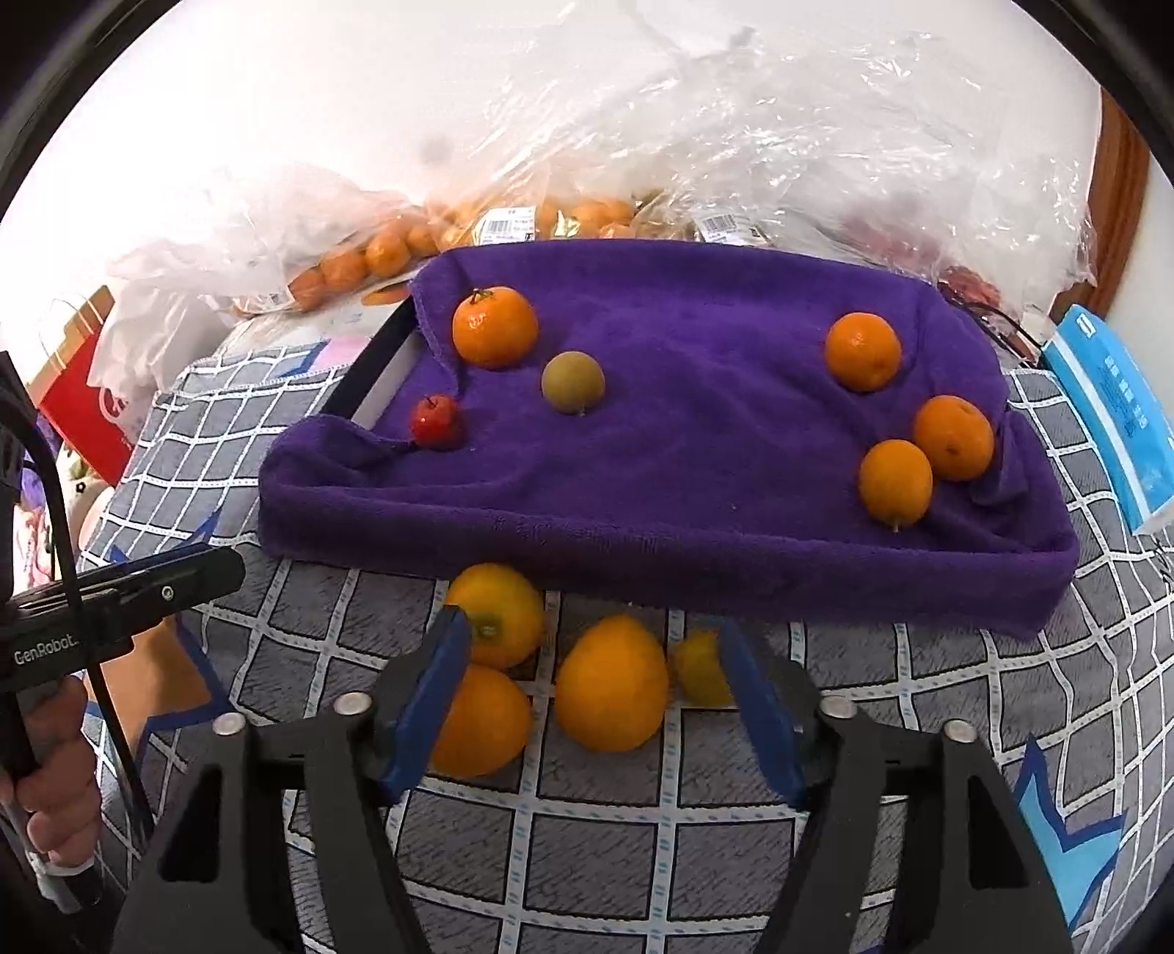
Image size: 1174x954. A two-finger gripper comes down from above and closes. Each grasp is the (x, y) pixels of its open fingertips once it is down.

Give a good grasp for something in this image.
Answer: [[803, 342], [911, 389]]

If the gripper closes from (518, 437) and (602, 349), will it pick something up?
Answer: Yes

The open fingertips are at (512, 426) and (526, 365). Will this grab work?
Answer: No

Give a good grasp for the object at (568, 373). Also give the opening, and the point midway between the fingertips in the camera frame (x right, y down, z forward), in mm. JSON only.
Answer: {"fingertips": [[525, 365], [627, 429]], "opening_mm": 66, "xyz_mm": [-10, -47, 197]}

